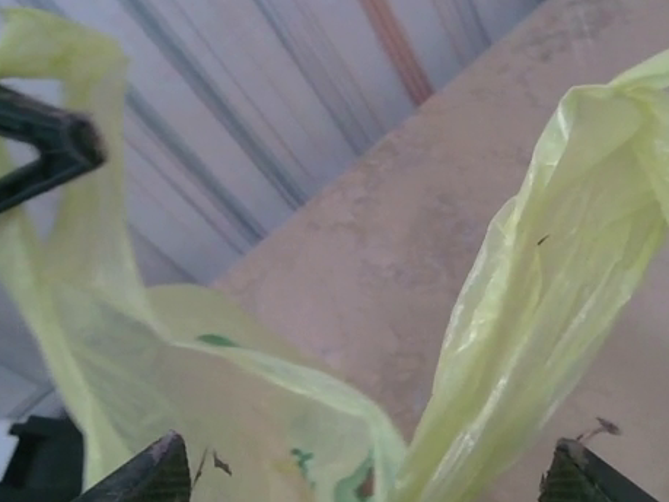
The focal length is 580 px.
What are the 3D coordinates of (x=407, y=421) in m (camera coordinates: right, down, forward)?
(0.058, 0.135, 0.448)

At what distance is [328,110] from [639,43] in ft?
1.20

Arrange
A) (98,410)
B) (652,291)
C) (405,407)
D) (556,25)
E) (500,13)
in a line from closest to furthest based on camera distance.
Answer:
(98,410) → (652,291) → (405,407) → (556,25) → (500,13)

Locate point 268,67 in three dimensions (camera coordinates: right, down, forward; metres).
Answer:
(-0.077, -0.218, 0.699)

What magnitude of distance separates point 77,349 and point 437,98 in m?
0.59

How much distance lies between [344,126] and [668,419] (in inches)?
21.35

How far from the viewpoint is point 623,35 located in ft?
1.98

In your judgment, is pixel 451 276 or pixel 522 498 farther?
pixel 451 276

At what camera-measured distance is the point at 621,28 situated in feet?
2.00

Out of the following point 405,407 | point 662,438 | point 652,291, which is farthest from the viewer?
point 405,407

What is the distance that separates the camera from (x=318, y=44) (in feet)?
2.33

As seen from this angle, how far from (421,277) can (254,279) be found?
0.22 metres

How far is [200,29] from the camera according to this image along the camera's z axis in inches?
25.56

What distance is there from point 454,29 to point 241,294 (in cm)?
44.8

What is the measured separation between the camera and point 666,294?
398mm

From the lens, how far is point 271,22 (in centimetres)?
67.6

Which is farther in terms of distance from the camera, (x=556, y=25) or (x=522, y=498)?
(x=556, y=25)

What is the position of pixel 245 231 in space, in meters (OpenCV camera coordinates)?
(-0.119, -0.026, 0.787)

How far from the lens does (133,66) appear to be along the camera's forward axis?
0.64 m

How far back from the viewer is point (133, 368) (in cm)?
20.4

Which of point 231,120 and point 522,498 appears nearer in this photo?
point 522,498

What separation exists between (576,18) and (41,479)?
0.70 meters

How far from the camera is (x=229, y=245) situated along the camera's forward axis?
78.7cm
